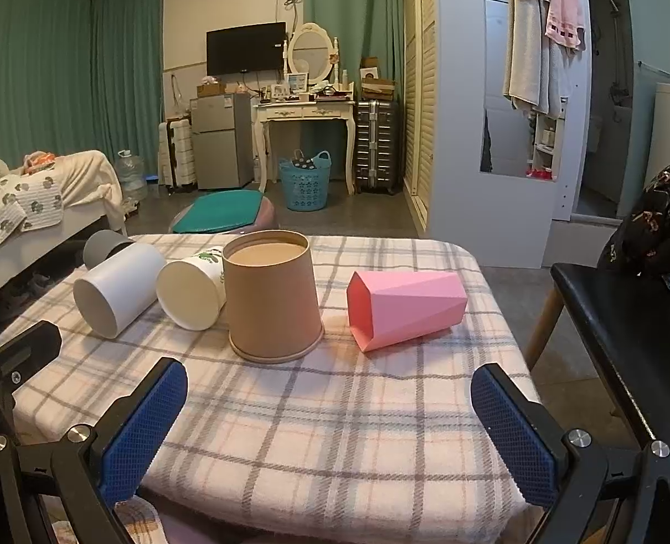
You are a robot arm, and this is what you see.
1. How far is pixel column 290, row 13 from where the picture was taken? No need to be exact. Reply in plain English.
The photo places pixel column 290, row 13 at a depth of 2.3 m.
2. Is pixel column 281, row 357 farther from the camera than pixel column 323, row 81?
Nope
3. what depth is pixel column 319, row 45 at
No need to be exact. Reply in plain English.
The distance between the lens and pixel column 319, row 45 is 2.3 m.
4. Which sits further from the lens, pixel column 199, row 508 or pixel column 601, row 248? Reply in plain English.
Of the two, pixel column 601, row 248 and pixel column 199, row 508, the farther is pixel column 601, row 248.
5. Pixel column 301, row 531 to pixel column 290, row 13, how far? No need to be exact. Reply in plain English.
The estimated distance from pixel column 290, row 13 to pixel column 301, row 531 is 3.2 m.
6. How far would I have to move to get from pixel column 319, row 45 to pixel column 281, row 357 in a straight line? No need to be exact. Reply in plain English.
Pixel column 281, row 357 lies at a distance from pixel column 319, row 45 of about 2.8 m.
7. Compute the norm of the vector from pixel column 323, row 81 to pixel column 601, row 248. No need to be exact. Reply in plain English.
The distance from pixel column 323, row 81 to pixel column 601, row 248 is 2.3 m.
